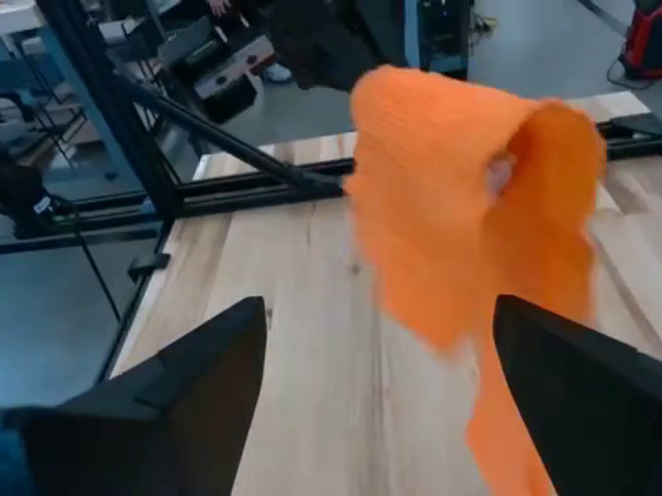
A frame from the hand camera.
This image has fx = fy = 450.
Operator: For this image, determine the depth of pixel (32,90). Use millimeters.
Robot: About 1799 mm.
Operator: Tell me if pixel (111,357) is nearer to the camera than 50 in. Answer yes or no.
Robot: Yes.
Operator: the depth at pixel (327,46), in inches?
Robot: About 8.9 in.
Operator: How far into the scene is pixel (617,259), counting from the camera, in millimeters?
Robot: About 490 mm.
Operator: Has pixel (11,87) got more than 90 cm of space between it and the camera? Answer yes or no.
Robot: Yes.
